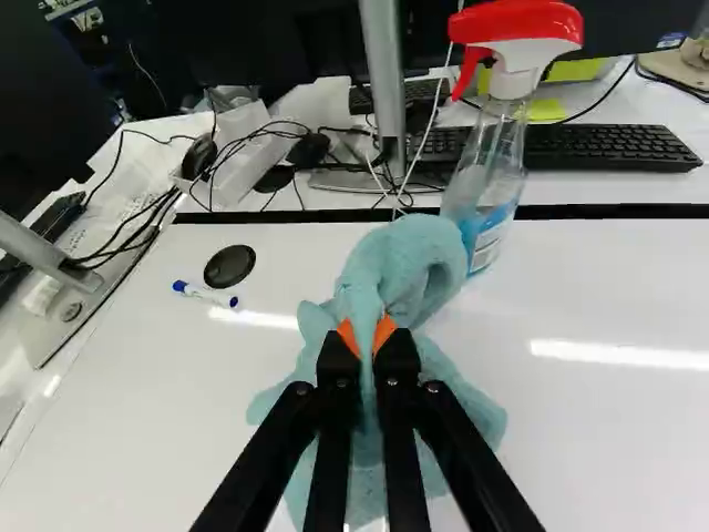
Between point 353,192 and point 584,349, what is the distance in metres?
0.401

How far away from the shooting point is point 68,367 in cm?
37.9

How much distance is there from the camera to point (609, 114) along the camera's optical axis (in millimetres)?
496

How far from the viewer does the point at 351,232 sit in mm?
437

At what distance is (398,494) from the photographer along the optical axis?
83mm

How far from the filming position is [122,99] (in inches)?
102.78

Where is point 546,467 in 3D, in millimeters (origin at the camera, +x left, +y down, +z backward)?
(-167, 175, -238)

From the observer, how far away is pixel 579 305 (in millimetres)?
317

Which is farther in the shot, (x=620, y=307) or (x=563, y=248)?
(x=563, y=248)

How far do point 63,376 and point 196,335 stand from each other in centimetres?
21.5

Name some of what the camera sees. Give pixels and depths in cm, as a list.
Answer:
- keyboard (609, 145): 42.4 cm
- spray bottle (490, 166): 23.8 cm
- black disc (229, 265): 42.4 cm
- towel (371, 278): 18.0 cm

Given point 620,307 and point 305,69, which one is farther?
point 305,69

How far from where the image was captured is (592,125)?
0.463 meters

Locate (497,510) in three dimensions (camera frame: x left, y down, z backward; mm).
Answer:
(-40, 71, -79)

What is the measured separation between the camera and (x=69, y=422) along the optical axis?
0.312m

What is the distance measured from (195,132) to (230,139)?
34.8 centimetres

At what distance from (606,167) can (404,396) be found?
0.528 m

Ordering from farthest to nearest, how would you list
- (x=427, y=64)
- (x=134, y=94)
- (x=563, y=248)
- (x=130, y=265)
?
(x=134, y=94)
(x=130, y=265)
(x=427, y=64)
(x=563, y=248)
